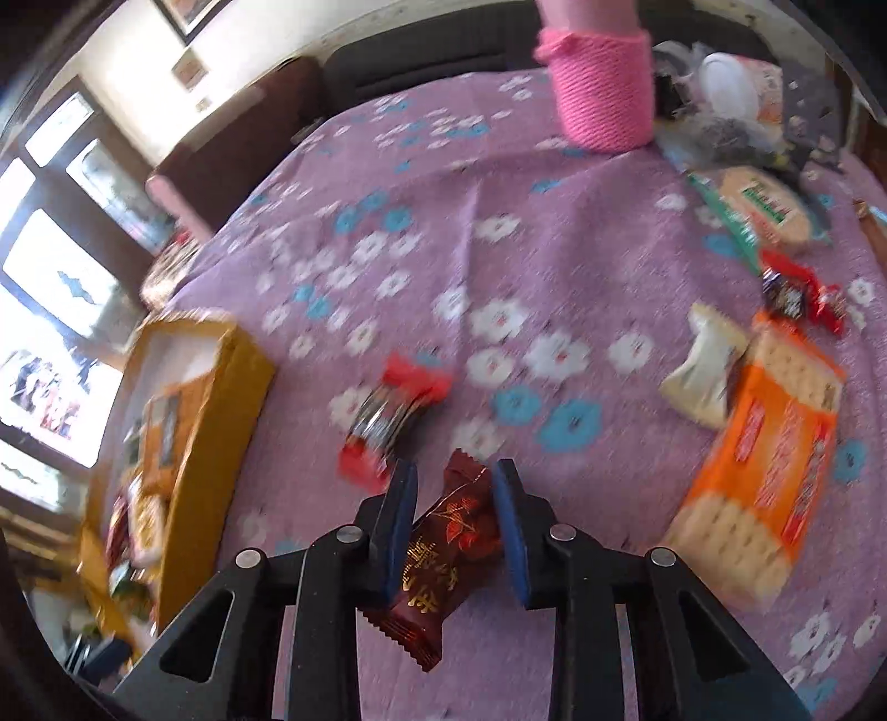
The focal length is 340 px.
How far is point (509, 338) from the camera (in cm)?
15.9
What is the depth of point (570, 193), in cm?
17.8
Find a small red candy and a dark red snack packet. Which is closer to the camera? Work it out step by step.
Small red candy: pixel (394, 416), depth ≈ 14.7 cm
Dark red snack packet: pixel (444, 549), depth ≈ 10.2 cm
Compare the depths: 10.2 < 14.7
Answer: dark red snack packet
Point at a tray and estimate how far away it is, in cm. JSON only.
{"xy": [205, 422], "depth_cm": 15.4}
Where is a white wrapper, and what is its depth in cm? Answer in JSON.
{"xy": [704, 366], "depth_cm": 10.9}
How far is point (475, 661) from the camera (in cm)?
10.5
